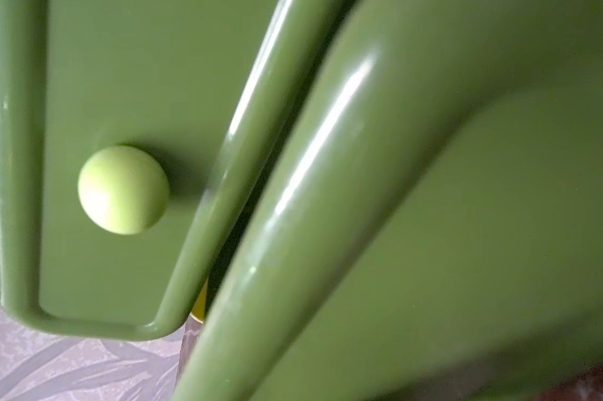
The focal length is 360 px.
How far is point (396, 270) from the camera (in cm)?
5.6
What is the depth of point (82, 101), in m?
0.10
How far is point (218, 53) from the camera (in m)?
0.09
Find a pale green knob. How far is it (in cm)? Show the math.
Location: (122, 179)
Endpoints: (78, 189), (169, 189)
Span in pixels = 169 - 78 = 91 px
Physical span ≈ 2.5 cm
Distance = focal length · physical span / span in pixels = 360 · 2.5 / 91 = 9.9 cm
